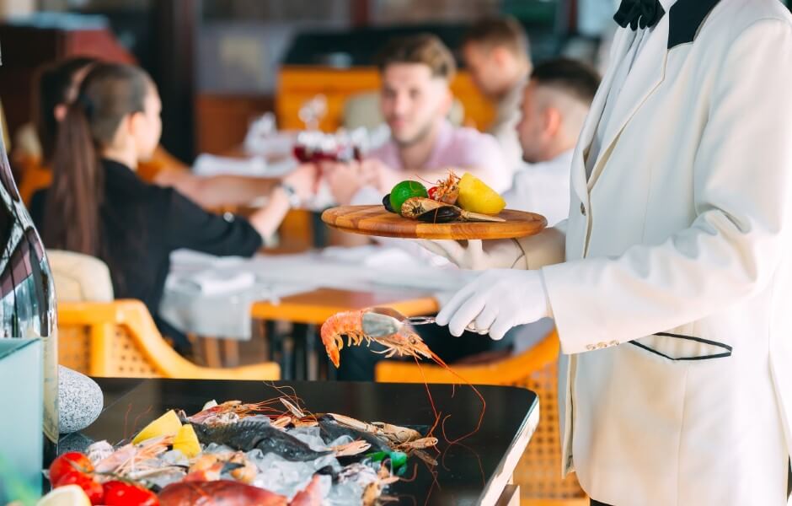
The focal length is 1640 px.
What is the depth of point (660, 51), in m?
2.39
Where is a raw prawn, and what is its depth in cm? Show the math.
Pixel: (392, 348)
Opposite edges: (331, 316), (486, 406)
Size in the image = √((486 − 331)² + (406 − 316)²) = 179 px
Physical size ≈ 25.4 cm
Depth = focal length × physical size ÷ size in the image = 1640 × 25.4 ÷ 179 = 232.7 cm
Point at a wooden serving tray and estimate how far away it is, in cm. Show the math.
Pixel: (430, 230)
Opposite edges: (322, 220), (543, 228)
Size in the image = √((543 − 322)² + (228 − 220)²) = 221 px
Physical size ≈ 31.8 cm
Depth = focal length × physical size ÷ size in the image = 1640 × 31.8 ÷ 221 = 236.0 cm
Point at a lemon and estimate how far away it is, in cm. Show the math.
Pixel: (478, 196)
Opposite edges: (459, 185), (502, 210)
Size in the image = √((502 − 459)² + (210 − 185)²) = 50 px
Physical size ≈ 7.7 cm
Depth = focal length × physical size ÷ size in the image = 1640 × 7.7 ÷ 50 = 252.6 cm
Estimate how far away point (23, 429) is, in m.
1.93
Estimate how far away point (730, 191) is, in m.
2.23
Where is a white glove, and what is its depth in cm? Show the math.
Pixel: (497, 303)
Opposite edges: (436, 319), (545, 290)
Size in the image = √((545 − 436)² + (319 − 290)²) = 113 px
Physical size ≈ 15.2 cm
Depth = focal length × physical size ÷ size in the image = 1640 × 15.2 ÷ 113 = 220.6 cm
